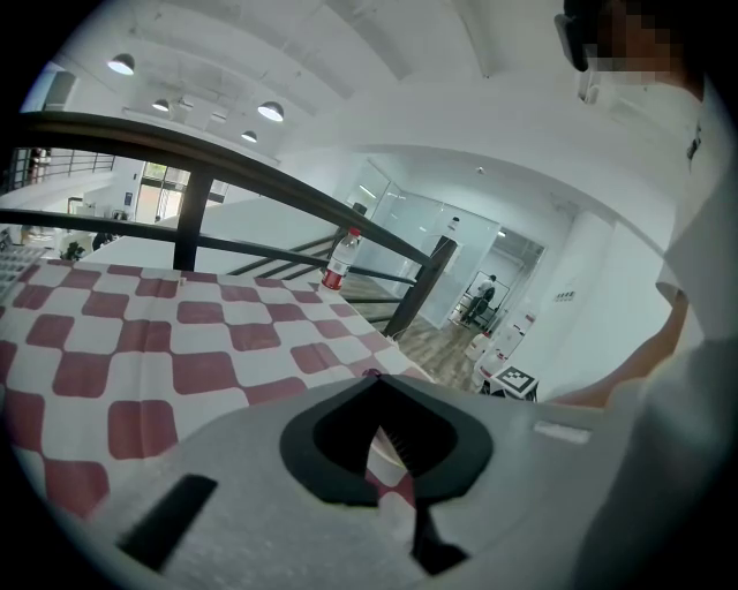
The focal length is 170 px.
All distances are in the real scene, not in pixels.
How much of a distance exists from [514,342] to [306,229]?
10.786ft

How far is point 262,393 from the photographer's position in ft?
0.65

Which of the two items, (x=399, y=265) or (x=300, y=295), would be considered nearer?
(x=300, y=295)

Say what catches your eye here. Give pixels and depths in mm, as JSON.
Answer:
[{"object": "dark railing", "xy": [232, 174], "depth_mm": 311}, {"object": "red label", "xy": [333, 279], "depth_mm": 526}]

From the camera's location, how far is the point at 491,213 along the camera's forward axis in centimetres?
287.3

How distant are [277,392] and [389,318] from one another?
1.36 meters

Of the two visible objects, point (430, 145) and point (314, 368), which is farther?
point (430, 145)

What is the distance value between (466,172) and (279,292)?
3682mm

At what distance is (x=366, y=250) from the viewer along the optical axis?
4117 millimetres

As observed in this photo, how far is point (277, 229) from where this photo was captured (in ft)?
5.76

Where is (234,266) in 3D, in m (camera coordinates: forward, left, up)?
(1.590, 1.510, 0.289)

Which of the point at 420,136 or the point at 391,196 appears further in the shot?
the point at 391,196

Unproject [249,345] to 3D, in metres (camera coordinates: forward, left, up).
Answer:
(0.253, 0.211, -0.088)

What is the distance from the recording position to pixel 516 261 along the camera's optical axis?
398.8 centimetres

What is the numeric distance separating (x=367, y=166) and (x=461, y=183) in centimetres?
196.0

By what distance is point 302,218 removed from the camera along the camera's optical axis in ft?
6.26

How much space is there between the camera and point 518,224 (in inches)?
101.48

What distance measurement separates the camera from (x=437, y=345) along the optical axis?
9.174 feet
